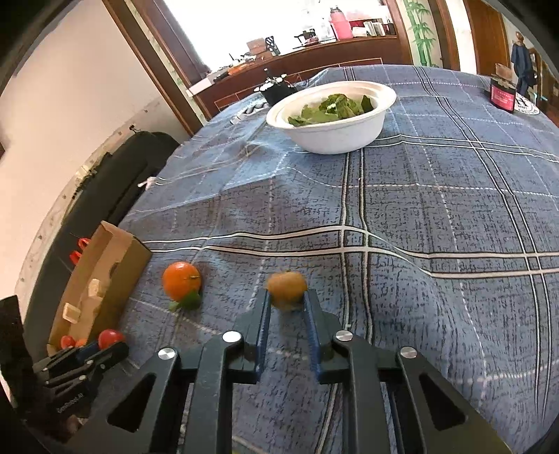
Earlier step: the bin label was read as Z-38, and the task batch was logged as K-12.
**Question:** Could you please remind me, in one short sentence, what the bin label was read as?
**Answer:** The bin label was read as Z-38.

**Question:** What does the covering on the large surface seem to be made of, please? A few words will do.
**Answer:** Woven fabric

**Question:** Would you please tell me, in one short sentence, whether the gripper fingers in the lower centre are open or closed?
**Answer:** The gripper fingers are open, with a gap between them.

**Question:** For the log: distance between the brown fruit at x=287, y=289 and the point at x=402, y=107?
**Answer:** Roughly 12.3 in.

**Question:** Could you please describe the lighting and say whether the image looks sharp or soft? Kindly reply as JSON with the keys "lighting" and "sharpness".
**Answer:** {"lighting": "bright indoor light", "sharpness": "slightly soft"}

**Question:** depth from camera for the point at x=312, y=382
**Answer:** That's 4.1 in.

